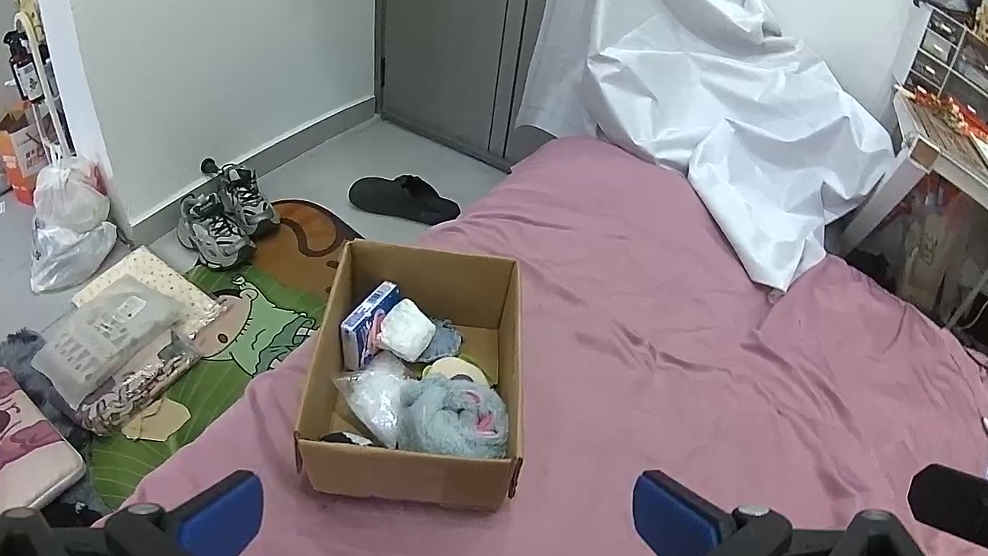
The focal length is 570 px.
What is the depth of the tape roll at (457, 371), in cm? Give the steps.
True size ≈ 5.1 cm
Edge pixels: (427, 365), (487, 374)
Apparent size = √((487 - 427)² + (374 - 365)²) = 61 px
Distance from the camera = focal length × true size / apparent size = 570 × 5.1 / 61 = 47.7 cm
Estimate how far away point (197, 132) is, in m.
1.270
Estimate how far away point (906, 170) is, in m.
0.581
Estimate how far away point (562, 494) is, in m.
0.447
